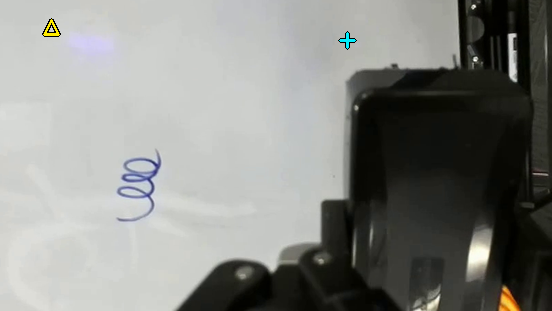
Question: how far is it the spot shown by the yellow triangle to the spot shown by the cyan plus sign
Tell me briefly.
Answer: That's roughly 27.9 cm.

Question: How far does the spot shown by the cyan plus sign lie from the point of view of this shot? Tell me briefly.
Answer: 51.9 cm.

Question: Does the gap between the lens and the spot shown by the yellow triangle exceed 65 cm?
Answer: no

